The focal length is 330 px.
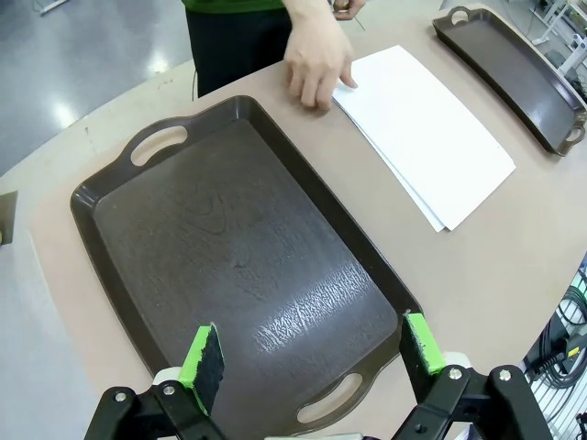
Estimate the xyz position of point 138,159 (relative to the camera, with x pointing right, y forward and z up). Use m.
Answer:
(-0.204, 0.407, 0.085)

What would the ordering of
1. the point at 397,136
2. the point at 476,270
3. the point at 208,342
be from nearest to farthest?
the point at 208,342
the point at 476,270
the point at 397,136

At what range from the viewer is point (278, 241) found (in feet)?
1.288

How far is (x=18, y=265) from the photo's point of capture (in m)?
1.140

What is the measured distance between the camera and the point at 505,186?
1.527 feet

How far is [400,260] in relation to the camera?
1.331 feet

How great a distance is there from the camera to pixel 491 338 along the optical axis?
38.0 cm

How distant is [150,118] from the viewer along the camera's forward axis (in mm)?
1454

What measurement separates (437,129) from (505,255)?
22.5 cm

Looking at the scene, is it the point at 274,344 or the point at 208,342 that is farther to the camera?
the point at 274,344

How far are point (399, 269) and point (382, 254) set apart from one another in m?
0.045

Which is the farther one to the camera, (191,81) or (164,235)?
(191,81)

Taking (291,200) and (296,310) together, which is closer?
(296,310)

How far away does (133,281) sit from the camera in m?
0.359

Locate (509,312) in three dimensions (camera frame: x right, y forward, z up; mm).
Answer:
(314, 395, -128)

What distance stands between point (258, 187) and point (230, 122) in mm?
108

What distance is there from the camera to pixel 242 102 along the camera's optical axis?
1.427 ft

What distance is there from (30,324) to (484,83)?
1754 mm

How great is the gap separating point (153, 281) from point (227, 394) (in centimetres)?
15.4

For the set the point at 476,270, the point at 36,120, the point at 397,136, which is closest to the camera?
the point at 476,270

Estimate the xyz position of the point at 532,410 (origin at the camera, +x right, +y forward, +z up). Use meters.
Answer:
(0.067, 0.064, -0.052)

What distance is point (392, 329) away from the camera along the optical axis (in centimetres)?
36.8

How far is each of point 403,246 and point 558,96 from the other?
62.4 centimetres
